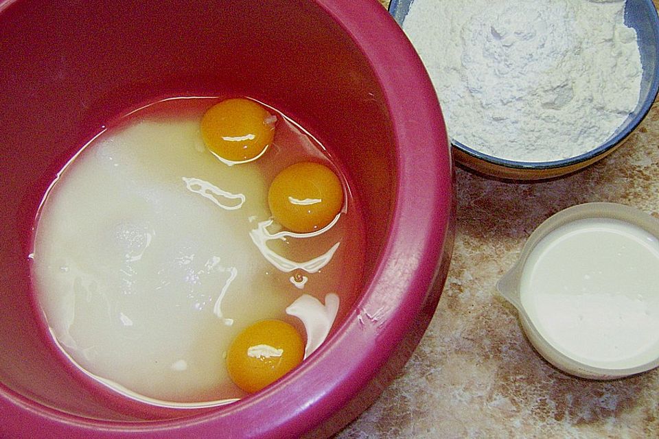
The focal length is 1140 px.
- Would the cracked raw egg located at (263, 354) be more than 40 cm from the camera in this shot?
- yes
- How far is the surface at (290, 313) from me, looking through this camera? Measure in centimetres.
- 58.7 cm
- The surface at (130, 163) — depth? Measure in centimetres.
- 61.9 cm
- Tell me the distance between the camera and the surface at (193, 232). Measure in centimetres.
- 60.4 cm
